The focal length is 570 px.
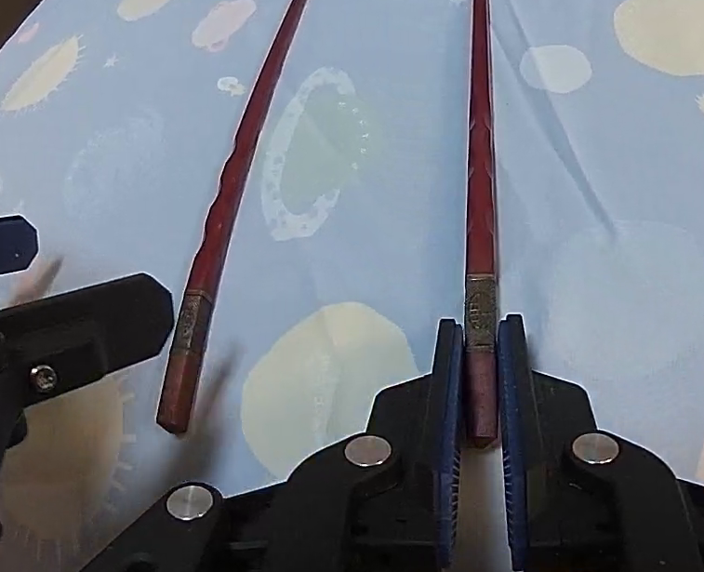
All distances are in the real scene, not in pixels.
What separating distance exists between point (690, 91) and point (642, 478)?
0.422ft

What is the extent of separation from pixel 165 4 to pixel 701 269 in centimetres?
29.8

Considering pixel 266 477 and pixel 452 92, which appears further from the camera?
pixel 452 92

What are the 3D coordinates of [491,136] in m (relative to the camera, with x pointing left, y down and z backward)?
(-0.040, -0.043, -0.160)

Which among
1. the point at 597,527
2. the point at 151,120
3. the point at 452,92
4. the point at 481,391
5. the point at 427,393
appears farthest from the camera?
the point at 151,120

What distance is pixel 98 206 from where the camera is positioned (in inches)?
8.24

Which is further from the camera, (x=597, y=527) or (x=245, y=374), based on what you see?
(x=245, y=374)

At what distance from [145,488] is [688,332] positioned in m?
0.141

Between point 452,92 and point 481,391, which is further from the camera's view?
point 452,92

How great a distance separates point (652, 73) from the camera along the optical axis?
0.152 m

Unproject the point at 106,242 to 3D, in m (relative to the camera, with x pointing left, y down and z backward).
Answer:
(0.090, -0.013, -0.196)

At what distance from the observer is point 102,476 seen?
0.148 meters

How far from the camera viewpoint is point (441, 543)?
0.232ft

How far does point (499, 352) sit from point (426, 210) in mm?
55

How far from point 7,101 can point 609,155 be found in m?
0.340

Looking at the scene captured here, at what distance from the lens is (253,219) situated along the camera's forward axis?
0.575ft

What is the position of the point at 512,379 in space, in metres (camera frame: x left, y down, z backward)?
(-0.028, 0.017, -0.100)

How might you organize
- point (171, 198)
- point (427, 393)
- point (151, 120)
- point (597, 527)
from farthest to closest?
point (151, 120) > point (171, 198) > point (427, 393) > point (597, 527)

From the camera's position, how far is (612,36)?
16.5cm

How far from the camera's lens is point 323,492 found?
7.6 centimetres

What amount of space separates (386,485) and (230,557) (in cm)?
2.5

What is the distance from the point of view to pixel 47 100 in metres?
0.279

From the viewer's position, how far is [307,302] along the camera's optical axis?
0.153 m
